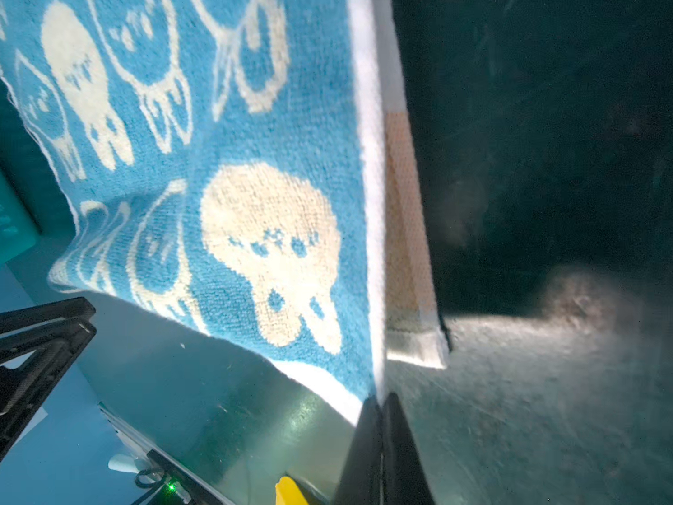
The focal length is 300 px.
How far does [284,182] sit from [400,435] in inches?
2.96

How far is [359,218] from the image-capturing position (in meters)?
0.09

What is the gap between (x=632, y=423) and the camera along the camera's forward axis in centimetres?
7.8

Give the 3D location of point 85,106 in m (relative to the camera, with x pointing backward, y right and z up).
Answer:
(-0.167, -0.123, 0.068)

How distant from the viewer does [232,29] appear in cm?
9.2

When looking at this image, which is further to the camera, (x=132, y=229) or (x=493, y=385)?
(x=132, y=229)

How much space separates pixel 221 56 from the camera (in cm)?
9.8

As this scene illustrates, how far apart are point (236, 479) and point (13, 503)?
1.885 ft

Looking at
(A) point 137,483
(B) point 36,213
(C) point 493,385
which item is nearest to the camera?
(C) point 493,385

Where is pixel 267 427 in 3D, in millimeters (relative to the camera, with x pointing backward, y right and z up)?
(-233, -48, -120)

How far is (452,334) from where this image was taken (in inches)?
4.00

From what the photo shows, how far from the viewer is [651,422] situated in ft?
0.25

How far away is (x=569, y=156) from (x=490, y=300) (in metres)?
0.04

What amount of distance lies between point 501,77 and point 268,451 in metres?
0.28

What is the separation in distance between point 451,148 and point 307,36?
46 mm

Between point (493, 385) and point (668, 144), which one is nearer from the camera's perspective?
point (668, 144)

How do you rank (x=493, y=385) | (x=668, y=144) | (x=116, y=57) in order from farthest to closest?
(x=116, y=57), (x=493, y=385), (x=668, y=144)

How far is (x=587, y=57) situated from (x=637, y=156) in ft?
0.07

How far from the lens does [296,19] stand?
0.08 m

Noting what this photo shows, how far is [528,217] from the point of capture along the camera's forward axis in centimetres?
7.2

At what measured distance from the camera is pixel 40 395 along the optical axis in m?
0.21

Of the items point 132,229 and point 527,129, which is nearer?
point 527,129

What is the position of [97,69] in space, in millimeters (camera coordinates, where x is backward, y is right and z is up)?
(-147, -105, 76)
